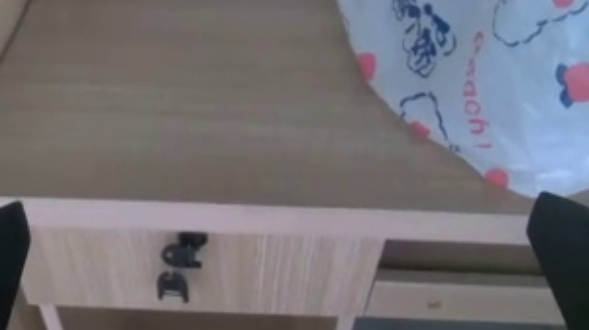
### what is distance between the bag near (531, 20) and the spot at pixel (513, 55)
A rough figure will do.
0.02 m.

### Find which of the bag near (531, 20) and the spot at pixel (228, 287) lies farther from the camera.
The spot at pixel (228, 287).

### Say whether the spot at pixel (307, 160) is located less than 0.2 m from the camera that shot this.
No.

